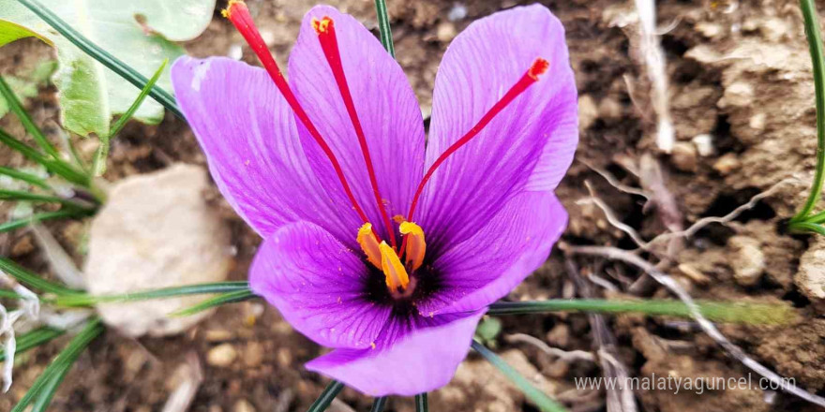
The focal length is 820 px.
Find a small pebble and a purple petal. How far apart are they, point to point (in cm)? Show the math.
Small pebble: at (746, 259), depth ≈ 15.3 cm
Purple petal: at (371, 109), depth ≈ 13.8 cm
Gap across the image ≈ 7.4 cm
Depth gap = 15.3 − 13.8 = 1.5 cm
Straight-line distance = √(gap across the image² + depth gap²) = √(7.4² + 1.5²) = 7.6 cm
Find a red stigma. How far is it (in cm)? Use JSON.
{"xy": [350, 106], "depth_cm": 12.8}
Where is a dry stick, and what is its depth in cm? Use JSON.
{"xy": [725, 217], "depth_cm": 15.8}
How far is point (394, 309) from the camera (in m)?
0.145
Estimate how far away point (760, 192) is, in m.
0.159
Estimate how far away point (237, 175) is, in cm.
12.7
